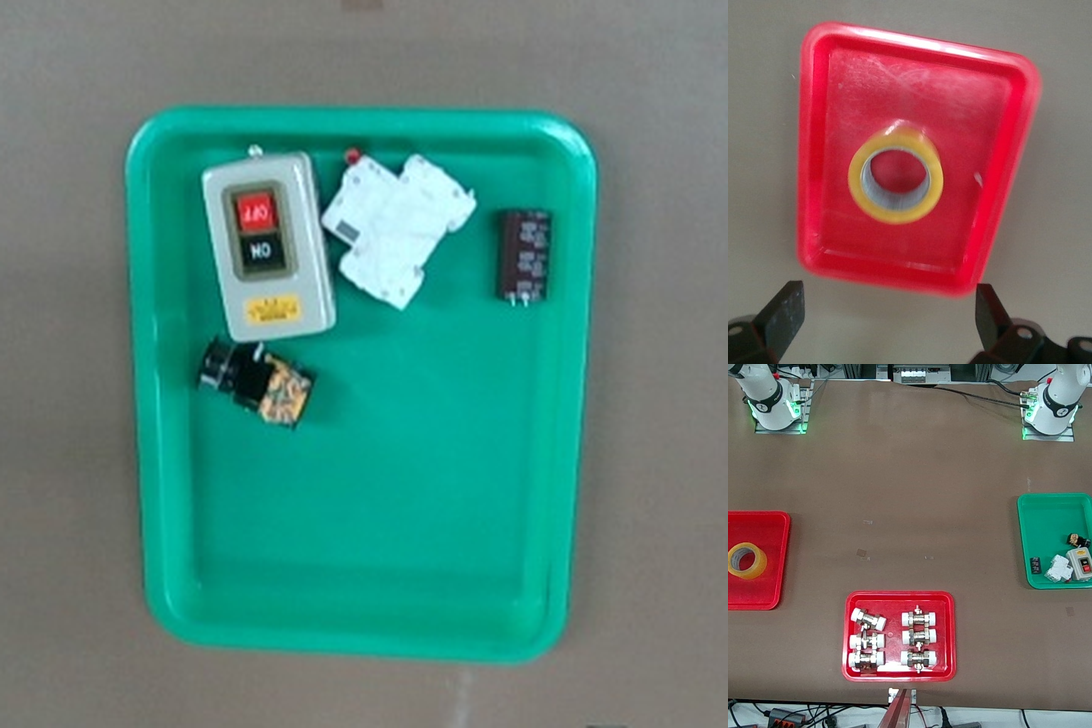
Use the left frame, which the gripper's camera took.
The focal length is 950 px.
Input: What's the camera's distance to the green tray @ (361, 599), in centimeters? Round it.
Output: ~62 cm
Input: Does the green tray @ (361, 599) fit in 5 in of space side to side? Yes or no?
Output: no
